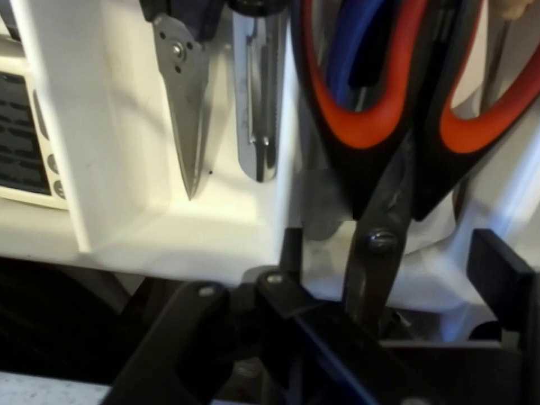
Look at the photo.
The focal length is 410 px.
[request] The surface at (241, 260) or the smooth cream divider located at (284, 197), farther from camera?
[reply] The surface at (241, 260).
